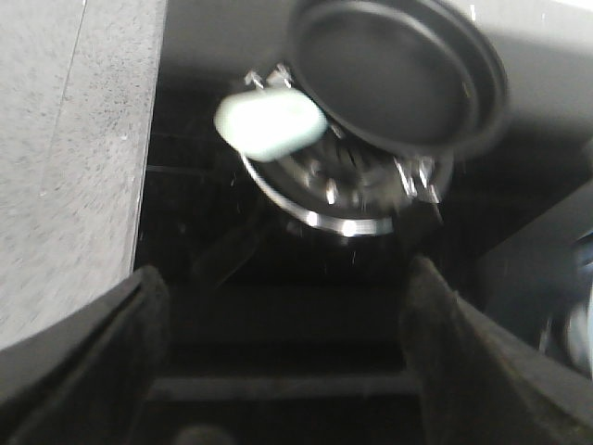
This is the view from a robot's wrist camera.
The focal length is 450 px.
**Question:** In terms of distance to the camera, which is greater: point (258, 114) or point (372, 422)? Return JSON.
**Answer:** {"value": "point (372, 422)"}

